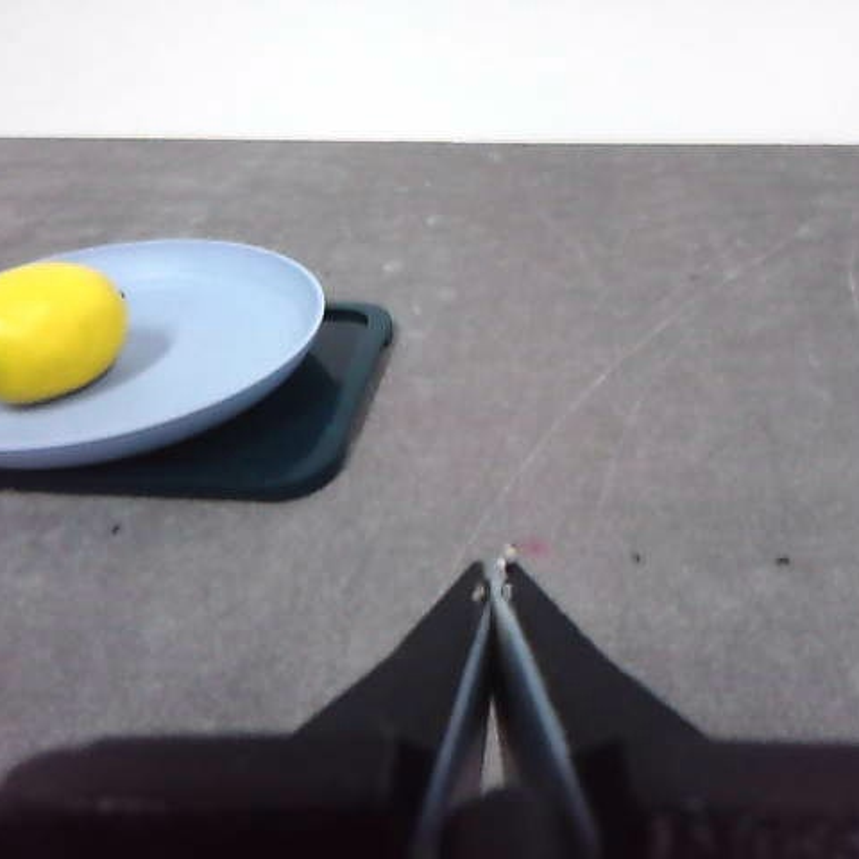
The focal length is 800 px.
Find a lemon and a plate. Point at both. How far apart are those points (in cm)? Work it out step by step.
Lemon: at (36, 331), depth ≈ 33.5 cm
Plate: at (226, 314), depth ≈ 42.5 cm
Difference in the image plane ≈ 5.2 cm
Depth difference = 42.5 - 33.5 = 9.0 cm
Straight-line distance = sqrt(difference in the image plane^2 + depth difference^2) = sqrt(5.2^2 + 9.0^2) = 10.4 cm
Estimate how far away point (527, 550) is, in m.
0.301
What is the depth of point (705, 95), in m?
0.714
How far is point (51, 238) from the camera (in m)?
0.552
